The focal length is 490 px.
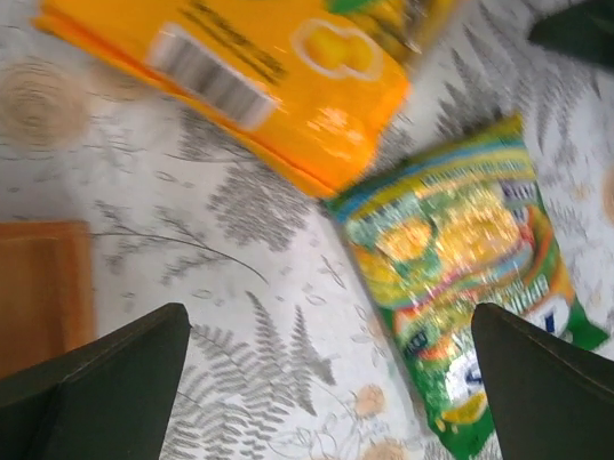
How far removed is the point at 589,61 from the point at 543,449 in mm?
231

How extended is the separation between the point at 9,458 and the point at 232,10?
165mm

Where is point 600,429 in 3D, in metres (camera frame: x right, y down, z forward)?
(0.047, 0.032, 0.074)

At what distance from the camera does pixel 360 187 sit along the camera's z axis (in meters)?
0.26

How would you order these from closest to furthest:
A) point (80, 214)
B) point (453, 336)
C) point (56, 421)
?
point (56, 421)
point (80, 214)
point (453, 336)

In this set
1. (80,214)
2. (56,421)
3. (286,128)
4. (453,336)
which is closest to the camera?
(56,421)

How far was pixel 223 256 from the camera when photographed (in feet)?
0.81

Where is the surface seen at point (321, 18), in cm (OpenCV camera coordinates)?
(0.6, -8.4, 19.7)

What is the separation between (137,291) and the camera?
23.4cm

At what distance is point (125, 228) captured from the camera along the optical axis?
23.3 centimetres

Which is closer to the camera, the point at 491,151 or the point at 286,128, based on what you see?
the point at 286,128

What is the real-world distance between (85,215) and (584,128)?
0.31 metres

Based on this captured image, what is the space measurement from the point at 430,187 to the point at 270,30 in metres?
0.12

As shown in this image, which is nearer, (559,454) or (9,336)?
(559,454)

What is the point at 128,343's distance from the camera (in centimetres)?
10.7

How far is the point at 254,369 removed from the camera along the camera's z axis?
253mm

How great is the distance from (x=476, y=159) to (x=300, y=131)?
118 mm

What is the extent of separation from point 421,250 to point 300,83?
0.368 feet

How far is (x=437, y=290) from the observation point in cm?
26.1

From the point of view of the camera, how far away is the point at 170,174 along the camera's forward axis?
0.24 meters

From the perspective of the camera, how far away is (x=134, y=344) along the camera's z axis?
0.11m

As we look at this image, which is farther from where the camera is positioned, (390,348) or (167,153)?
(390,348)

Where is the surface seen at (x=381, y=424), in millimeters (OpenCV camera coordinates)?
(43, 112, 276)
